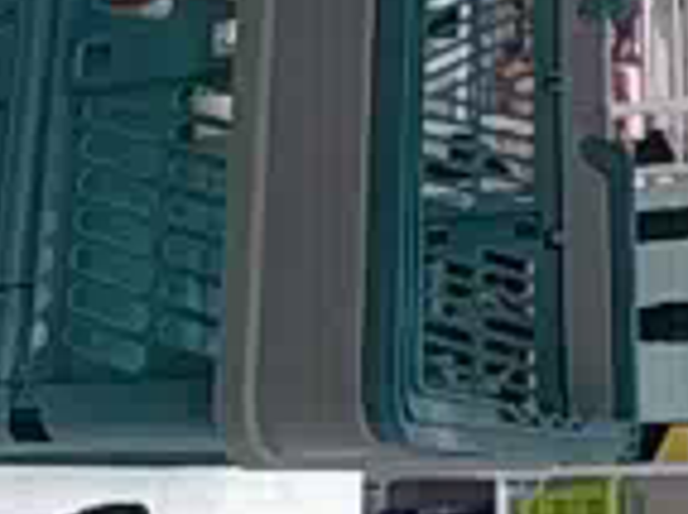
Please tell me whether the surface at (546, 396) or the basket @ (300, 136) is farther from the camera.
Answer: the surface at (546, 396)
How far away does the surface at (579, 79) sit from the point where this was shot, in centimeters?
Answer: 59.7 cm
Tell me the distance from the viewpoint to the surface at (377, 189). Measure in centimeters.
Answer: 30.8 cm
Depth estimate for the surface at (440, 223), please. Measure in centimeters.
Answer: 62.4 cm
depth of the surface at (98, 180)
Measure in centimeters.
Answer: 37.6 cm
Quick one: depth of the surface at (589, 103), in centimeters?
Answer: 59.2 cm
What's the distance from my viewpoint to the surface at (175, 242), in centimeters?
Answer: 36.1 cm
